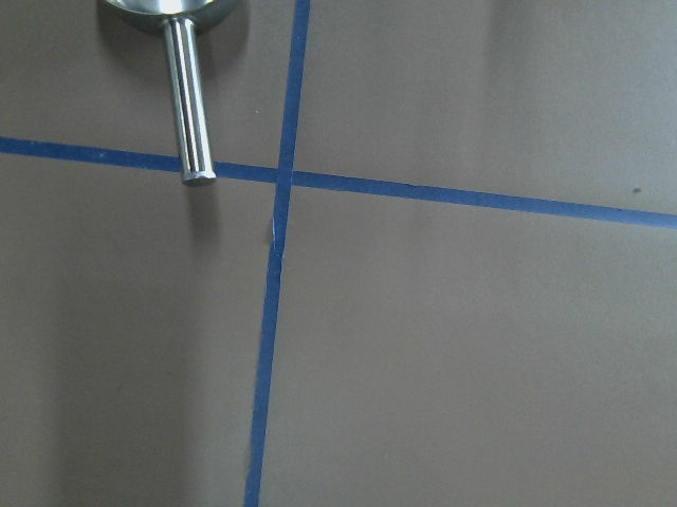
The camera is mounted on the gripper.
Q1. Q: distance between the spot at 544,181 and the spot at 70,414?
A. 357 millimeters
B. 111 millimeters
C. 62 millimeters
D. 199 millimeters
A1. A

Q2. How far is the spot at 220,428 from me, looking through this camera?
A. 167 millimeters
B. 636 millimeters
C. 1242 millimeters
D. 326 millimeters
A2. D

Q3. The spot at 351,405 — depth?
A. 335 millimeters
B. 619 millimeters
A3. A

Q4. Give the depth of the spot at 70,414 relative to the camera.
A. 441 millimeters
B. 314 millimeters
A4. B

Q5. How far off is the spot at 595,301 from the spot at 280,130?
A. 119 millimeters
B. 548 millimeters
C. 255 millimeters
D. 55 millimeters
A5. C

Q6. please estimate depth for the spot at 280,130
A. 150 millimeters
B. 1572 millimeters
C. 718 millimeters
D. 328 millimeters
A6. D

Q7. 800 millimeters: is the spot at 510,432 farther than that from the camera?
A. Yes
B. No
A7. B

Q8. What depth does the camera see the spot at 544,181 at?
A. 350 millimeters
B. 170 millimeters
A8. A

